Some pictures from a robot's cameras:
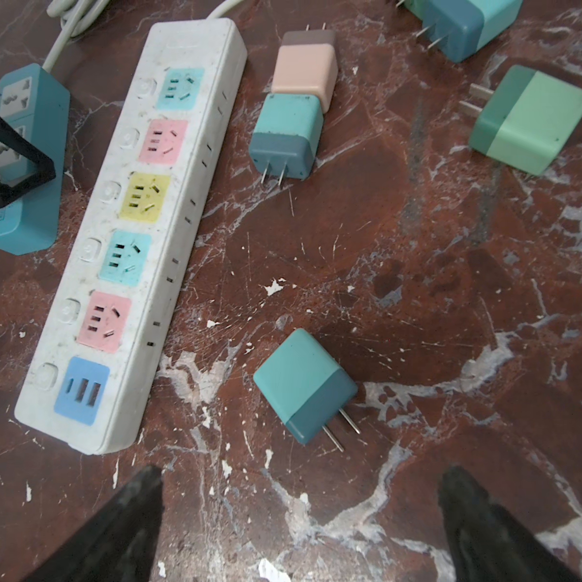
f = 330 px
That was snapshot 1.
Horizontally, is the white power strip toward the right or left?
left
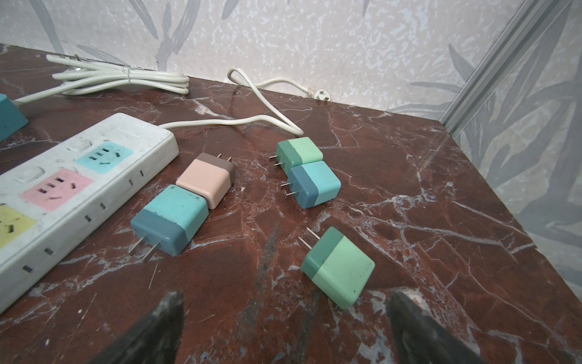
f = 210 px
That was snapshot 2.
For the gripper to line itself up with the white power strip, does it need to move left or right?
left
